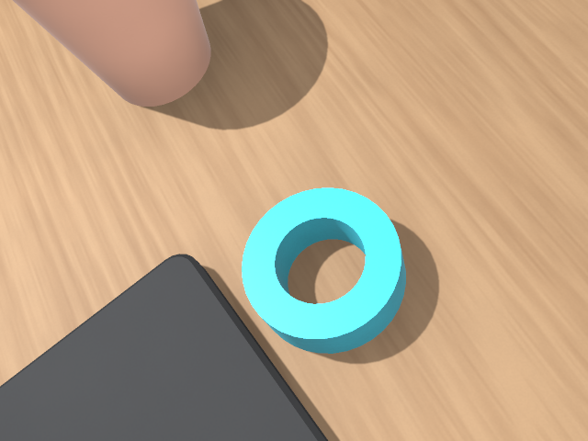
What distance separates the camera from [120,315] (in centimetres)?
24.1

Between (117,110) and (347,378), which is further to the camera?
(117,110)

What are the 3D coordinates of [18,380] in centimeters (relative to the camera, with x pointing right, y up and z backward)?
(-10.1, -5.9, -24.0)

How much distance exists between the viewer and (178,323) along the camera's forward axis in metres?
0.234

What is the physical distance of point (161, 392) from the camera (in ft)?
0.736

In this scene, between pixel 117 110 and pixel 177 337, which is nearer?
pixel 177 337

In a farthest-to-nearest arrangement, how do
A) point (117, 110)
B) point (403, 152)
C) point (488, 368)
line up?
point (117, 110)
point (403, 152)
point (488, 368)

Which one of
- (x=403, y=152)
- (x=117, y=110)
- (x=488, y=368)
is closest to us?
(x=488, y=368)

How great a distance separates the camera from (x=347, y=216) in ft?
0.750

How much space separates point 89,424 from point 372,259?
0.373ft

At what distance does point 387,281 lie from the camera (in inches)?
8.46

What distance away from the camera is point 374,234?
22.3cm

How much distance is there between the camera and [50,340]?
25.8cm

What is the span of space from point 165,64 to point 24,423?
150mm

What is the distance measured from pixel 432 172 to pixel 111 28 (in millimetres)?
133

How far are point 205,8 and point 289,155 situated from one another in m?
0.100

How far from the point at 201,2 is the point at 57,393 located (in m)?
0.194

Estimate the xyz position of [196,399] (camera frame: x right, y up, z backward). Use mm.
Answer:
(-33, -61, -221)

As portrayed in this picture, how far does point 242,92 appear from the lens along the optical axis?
28.9 centimetres

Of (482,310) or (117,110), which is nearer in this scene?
(482,310)

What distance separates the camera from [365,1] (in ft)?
0.966

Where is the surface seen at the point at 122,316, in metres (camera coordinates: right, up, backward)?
(-0.064, -0.036, -0.241)

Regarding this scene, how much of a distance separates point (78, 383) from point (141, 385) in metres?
0.025
